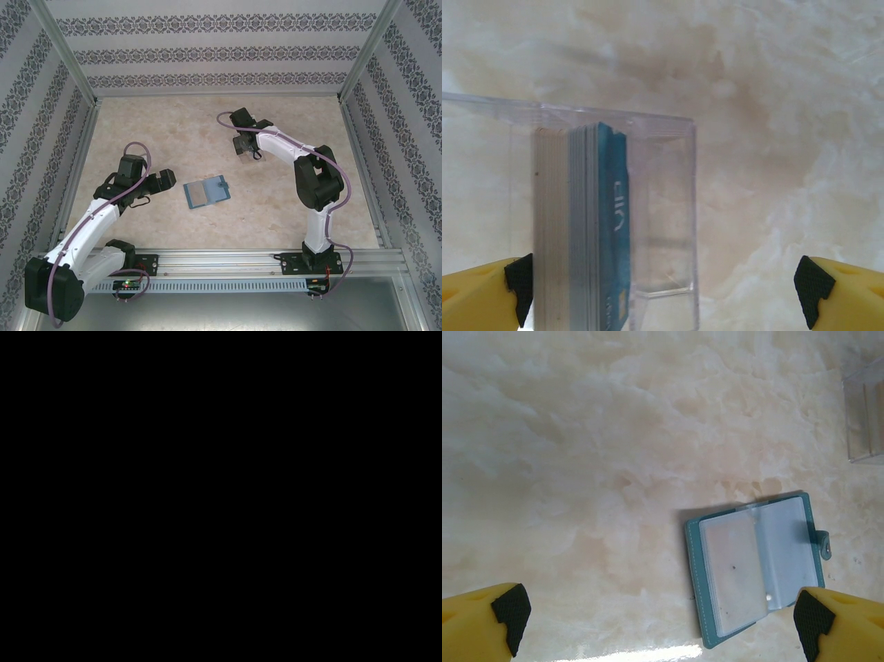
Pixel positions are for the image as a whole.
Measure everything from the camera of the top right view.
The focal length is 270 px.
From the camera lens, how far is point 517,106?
149 mm

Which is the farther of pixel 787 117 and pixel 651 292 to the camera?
pixel 787 117

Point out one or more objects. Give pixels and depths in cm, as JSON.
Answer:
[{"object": "stand", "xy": [666, 207], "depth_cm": 17.2}]

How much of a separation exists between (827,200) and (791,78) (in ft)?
0.33

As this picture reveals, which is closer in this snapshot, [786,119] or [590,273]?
[590,273]

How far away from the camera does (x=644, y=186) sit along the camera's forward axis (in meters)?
0.17

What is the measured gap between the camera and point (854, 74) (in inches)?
8.95

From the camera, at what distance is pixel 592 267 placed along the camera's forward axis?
92 mm

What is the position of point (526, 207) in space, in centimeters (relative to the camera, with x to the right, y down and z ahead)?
(-7.5, 2.1, 14.8)

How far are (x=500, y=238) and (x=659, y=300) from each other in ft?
0.33

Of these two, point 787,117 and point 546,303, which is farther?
point 787,117

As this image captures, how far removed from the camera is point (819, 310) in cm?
8.1

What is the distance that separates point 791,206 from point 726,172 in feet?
0.20

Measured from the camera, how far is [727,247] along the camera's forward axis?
0.605 feet

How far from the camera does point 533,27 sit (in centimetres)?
15.3

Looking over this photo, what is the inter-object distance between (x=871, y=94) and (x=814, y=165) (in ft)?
0.30

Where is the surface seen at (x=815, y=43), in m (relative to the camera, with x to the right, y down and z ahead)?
(0.122, -0.100, 0.215)

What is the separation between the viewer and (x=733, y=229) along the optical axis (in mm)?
186
